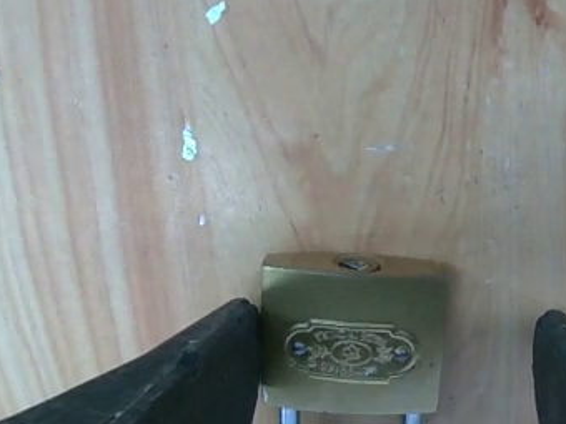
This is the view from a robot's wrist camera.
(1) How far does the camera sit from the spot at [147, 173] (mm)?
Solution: 153 millimeters.
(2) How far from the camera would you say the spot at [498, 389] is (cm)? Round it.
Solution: 15 centimeters.
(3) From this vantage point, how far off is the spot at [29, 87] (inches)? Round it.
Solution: 6 inches.
